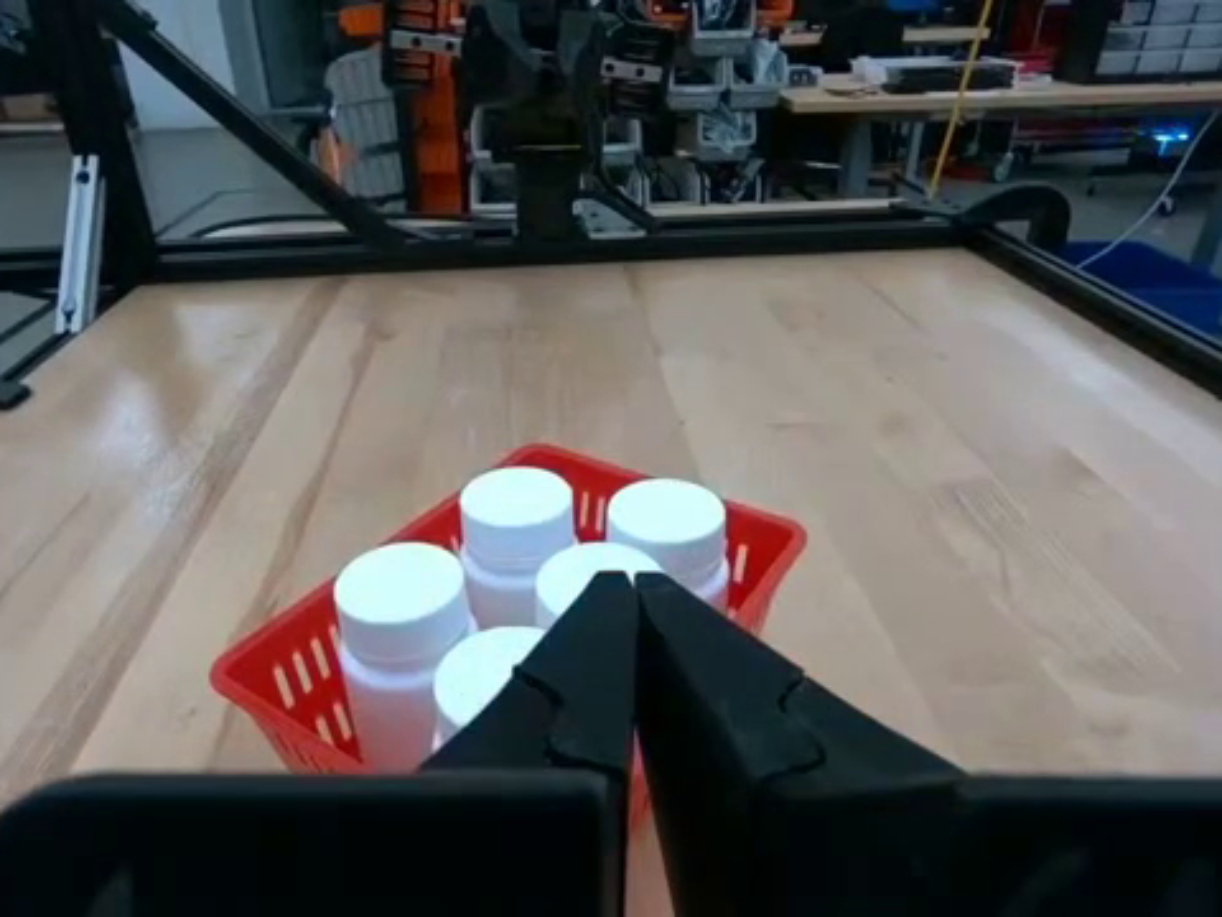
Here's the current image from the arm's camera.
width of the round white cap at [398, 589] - 3 centimetres
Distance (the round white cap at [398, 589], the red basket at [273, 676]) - 5 centimetres
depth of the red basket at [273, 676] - 23 centimetres
